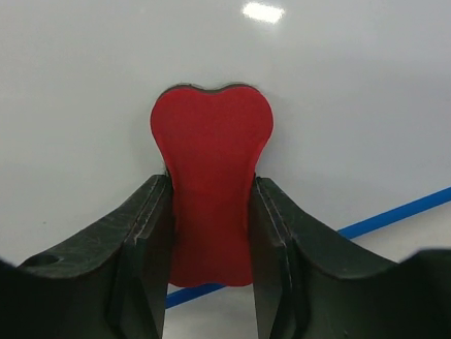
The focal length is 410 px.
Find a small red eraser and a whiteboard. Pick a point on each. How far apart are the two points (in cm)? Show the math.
Small red eraser: pixel (212, 134), depth ≈ 13.1 cm
Whiteboard: pixel (24, 79), depth ≈ 14.4 cm
Offset in the image plane ≈ 7.0 cm
Depth offset = 14.4 − 13.1 = 1.3 cm
Straight-line distance = √(offset in the image plane² + depth offset²) = √(7.0² + 1.3²) = 7.1 cm
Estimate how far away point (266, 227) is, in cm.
9.7
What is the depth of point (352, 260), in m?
0.071
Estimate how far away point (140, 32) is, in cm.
14.6
